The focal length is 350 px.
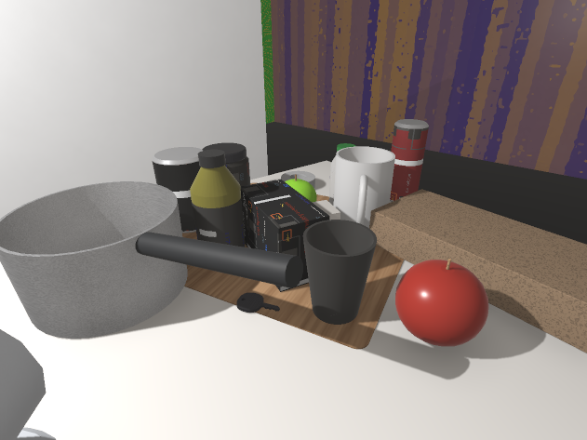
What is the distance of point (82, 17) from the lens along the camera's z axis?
675mm

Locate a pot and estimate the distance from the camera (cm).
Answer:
[117, 269], 31.8 cm

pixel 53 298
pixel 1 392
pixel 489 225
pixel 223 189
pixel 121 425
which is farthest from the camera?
pixel 489 225

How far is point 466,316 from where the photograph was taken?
0.287 m

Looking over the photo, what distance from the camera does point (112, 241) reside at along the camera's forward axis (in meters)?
0.468

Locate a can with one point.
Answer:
(407, 156)

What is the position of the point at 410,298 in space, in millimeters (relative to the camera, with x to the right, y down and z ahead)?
(102, 68, 307)

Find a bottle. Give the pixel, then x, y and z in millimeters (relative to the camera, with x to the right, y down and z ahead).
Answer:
(217, 201), at (-86, -21, 398)

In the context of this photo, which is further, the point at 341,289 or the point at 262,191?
the point at 262,191

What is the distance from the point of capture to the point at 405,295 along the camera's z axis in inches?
12.34

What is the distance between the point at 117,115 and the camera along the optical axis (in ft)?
2.536

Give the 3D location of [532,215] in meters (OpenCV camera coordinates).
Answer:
(1.488, -0.029, 2.186)

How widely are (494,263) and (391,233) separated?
0.127 meters

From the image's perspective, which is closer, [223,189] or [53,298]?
[53,298]

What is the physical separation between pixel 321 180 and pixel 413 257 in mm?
309

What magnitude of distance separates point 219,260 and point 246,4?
2.658 ft

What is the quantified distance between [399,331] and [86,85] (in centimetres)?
75.0

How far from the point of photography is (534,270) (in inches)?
13.68

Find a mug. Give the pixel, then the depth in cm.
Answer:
(362, 174), 47.1 cm

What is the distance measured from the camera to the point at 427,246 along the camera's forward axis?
41.6 cm

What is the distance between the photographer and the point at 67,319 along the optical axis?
1.067 ft
